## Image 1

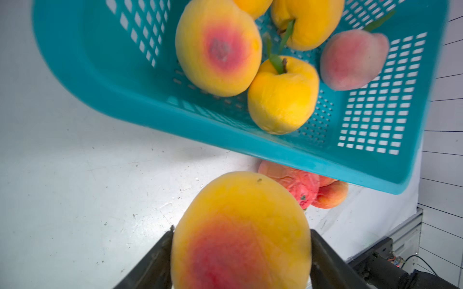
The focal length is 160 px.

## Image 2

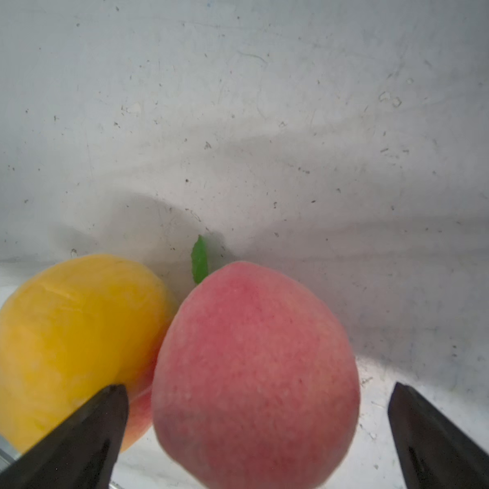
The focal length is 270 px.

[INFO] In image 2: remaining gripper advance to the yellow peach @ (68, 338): 0.008 meters
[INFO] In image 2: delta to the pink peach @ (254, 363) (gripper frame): left 0.002 meters, up 0.025 meters, back 0.008 meters
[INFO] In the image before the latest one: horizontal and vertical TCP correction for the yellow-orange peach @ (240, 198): right 0.002 meters, up 0.034 meters
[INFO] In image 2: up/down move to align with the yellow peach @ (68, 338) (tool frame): up 0.019 meters
